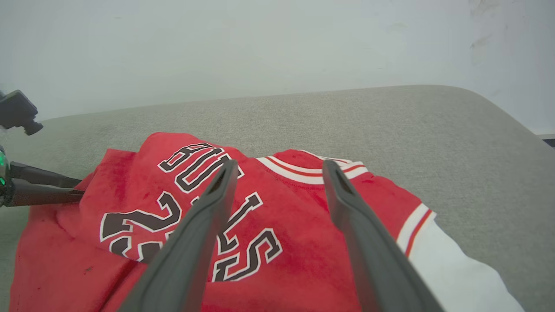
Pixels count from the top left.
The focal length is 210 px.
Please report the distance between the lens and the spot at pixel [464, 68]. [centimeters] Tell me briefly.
Approximately 52.9 centimeters.
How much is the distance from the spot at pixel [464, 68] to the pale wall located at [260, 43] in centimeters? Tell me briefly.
About 52.9 centimeters, straight-line.
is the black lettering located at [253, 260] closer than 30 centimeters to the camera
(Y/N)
Y
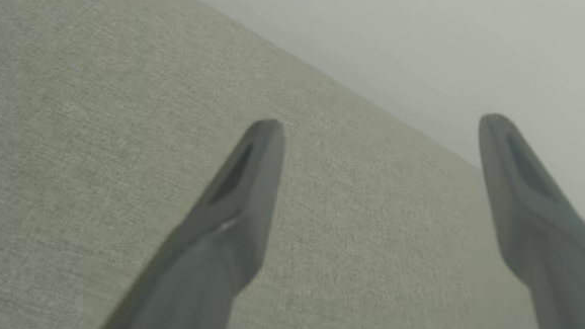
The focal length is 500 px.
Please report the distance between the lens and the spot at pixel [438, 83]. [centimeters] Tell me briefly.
Approximately 63.8 centimeters.
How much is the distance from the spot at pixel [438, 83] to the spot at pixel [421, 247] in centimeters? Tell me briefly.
About 34.5 centimeters, straight-line.
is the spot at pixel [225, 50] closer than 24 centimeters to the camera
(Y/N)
N
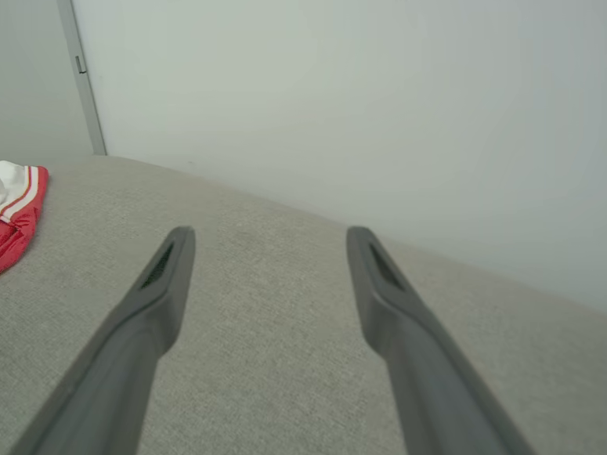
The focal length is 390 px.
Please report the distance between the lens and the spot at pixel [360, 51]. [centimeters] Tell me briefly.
Approximately 51.9 centimeters.
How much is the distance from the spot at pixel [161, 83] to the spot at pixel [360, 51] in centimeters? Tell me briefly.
About 39.7 centimeters, straight-line.
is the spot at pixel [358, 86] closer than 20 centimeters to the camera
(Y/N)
N
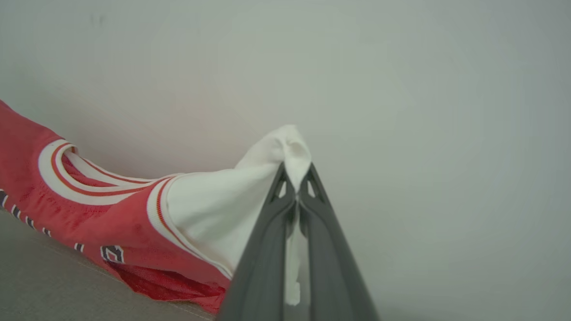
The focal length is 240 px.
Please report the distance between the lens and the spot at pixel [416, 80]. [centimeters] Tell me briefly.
Approximately 17.8 centimeters.
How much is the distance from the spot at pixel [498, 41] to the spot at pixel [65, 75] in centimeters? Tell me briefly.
About 41.2 centimeters, straight-line.
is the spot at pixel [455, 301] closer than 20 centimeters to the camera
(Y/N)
N
